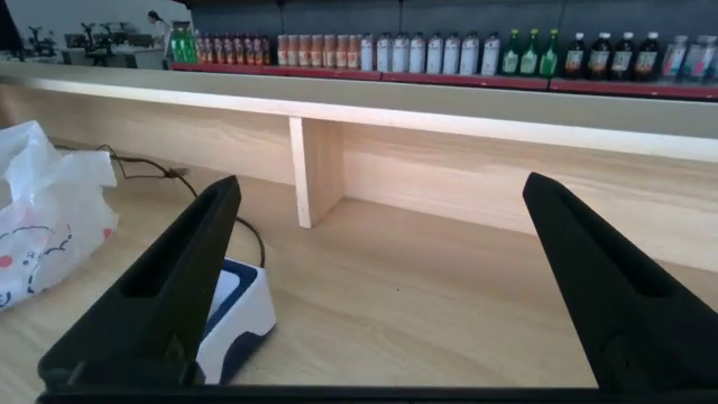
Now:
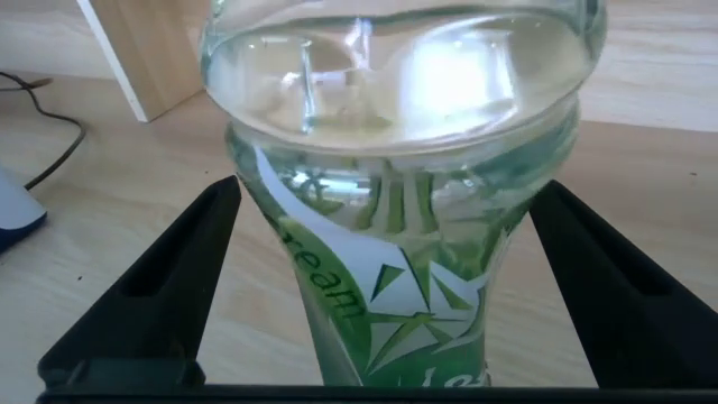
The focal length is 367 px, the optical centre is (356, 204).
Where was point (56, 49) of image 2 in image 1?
[203, 147]
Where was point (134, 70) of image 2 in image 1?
[310, 186]
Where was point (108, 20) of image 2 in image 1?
[305, 149]
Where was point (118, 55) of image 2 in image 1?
[304, 175]
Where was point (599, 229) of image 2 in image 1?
on the gripper
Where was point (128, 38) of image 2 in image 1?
[312, 162]
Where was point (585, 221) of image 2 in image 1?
on the gripper
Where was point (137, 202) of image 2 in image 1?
[349, 315]
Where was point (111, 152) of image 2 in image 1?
[292, 257]
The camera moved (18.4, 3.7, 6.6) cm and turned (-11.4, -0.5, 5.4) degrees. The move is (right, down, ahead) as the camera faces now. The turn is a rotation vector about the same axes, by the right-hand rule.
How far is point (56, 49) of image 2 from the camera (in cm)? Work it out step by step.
In image 1: (203, 147)
Lens distortion: small
Without the rotation = (203, 147) rotated by (11.4, 0.5, -5.4) degrees = (191, 85)
Shift in x = 191 - 56 = 135 px
Pixels from centre = 191 - 356 = -165 px
Depth = (focal length * move right - pixels from centre * move ahead) / shift = (367 * 18.4 - (-165) * 6.6) / 135 = (6752.8 - (-1089)) / 135 = 7841.8 / 135 = 58.1 cm
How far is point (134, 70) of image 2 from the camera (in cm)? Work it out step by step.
In image 1: (310, 186)
Lens distortion: small
Without the rotation = (310, 186) rotated by (11.4, 0.5, -5.4) degrees = (307, 116)
Shift in x = 307 - 134 = 173 px
Pixels from centre = 307 - 356 = -49 px
Depth = (focal length * move right - pixels from centre * move ahead) / shift = (367 * 18.4 - (-49) * 6.6) / 173 = (6752.8 - (-323.4)) / 173 = 7076.2 / 173 = 40.9 cm
